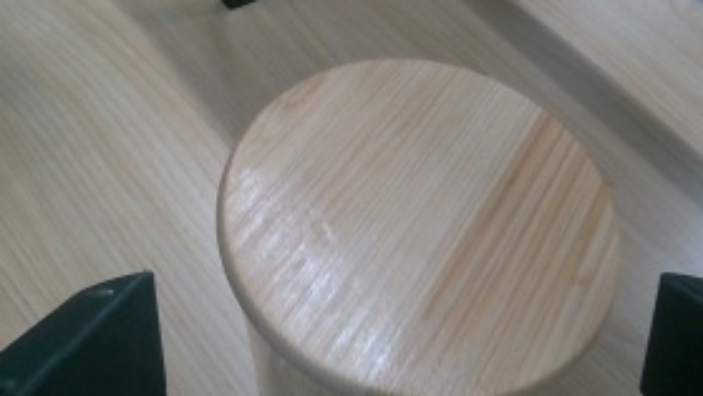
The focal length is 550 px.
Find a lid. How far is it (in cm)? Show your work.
Position in the image: (417, 223)
Edges: (227, 170), (609, 297)
Apparent size = √((609 − 227)² + (297 − 170)²) = 403 px
True size ≈ 7.3 cm
Depth = focal length × true size / apparent size = 550 × 7.3 / 403 = 10.0 cm
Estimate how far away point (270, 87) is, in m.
0.31
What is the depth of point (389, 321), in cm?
9.0
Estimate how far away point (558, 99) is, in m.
0.33
